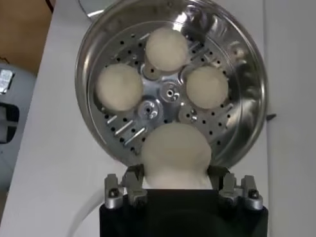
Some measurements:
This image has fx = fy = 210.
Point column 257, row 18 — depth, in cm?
Approximately 63.3 cm.
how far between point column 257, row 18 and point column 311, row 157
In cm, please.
Approximately 43.7 cm.
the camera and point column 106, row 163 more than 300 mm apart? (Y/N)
Y.
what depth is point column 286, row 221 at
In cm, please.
Approximately 52.7 cm.
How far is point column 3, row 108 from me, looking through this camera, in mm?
Approximately 963 mm.
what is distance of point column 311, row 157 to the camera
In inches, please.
Approximately 22.6 in.
